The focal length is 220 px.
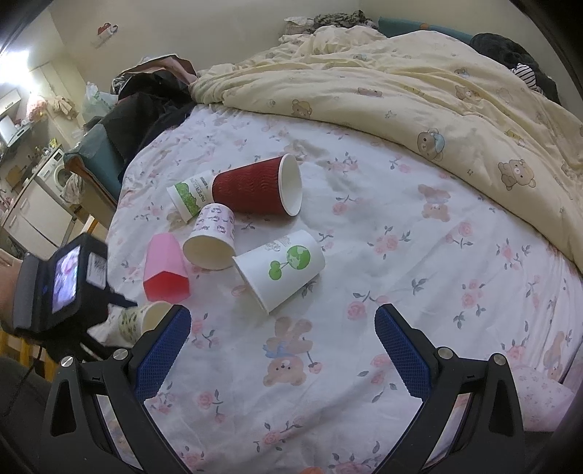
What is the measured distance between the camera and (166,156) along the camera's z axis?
52.6cm

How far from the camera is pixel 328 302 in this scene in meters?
0.238

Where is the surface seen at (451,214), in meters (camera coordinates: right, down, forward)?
(0.226, -0.038, 0.236)

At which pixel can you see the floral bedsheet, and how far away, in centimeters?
(419, 255), 22.7 centimeters

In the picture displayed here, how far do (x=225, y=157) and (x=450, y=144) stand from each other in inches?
17.30

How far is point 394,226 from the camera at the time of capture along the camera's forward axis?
0.260 m

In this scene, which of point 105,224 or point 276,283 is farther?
point 105,224

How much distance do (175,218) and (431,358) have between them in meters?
0.428

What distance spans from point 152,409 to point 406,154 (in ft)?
1.744

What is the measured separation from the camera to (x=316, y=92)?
0.394 metres

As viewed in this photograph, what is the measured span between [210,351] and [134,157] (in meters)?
0.657

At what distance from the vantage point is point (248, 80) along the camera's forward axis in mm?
552

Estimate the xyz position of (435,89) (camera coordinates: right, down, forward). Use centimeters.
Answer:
(35.1, -35.1, 33.2)

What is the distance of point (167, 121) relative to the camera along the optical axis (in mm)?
745

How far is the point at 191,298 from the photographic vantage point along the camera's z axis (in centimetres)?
28.5

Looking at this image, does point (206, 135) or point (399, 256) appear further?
point (206, 135)

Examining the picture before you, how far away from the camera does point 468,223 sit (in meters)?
0.220

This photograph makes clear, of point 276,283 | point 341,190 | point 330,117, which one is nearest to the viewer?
point 276,283
